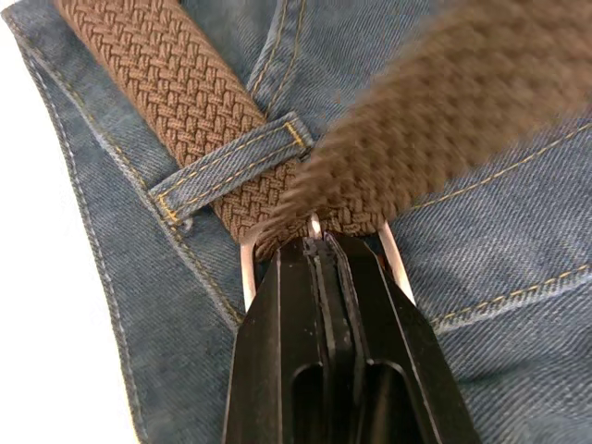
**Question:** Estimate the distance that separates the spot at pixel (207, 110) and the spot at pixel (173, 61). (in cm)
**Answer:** approx 2.1 cm

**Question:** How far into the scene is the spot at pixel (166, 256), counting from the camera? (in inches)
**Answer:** Estimated at 4.0 in.

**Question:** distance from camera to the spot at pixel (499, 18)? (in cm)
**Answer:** 7.4 cm from the camera.

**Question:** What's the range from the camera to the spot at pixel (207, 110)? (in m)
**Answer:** 0.108 m from the camera.

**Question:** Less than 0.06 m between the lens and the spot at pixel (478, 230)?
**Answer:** no

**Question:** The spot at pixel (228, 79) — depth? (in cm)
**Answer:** About 11.1 cm.

